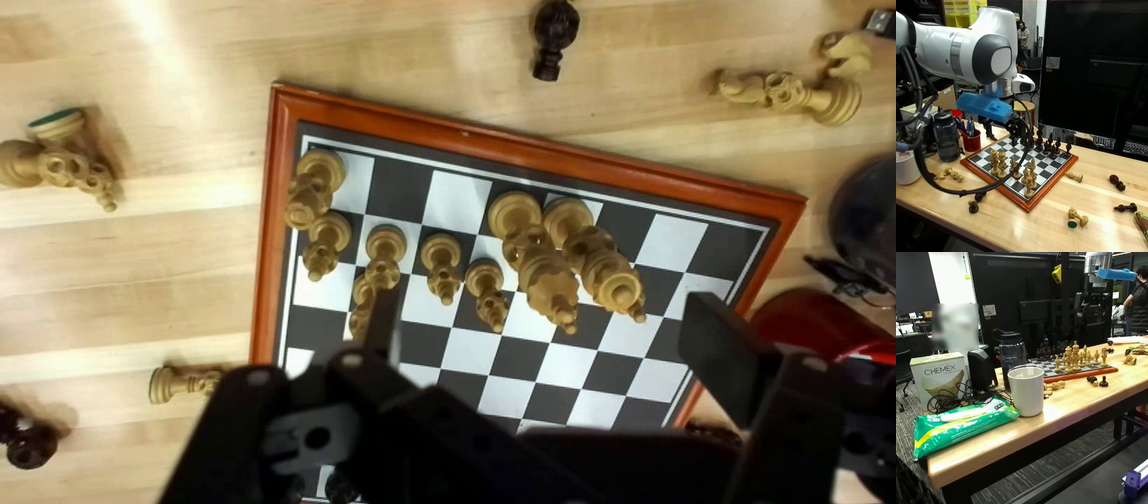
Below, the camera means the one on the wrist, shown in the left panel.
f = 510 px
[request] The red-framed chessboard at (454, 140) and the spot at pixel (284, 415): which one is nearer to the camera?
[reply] Pretty sure it's the spot at pixel (284, 415).
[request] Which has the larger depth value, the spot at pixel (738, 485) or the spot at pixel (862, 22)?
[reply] It's the spot at pixel (862, 22).
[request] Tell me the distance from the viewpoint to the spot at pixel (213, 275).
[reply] That's 38.3 cm.
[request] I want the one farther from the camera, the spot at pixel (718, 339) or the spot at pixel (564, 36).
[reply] the spot at pixel (564, 36)
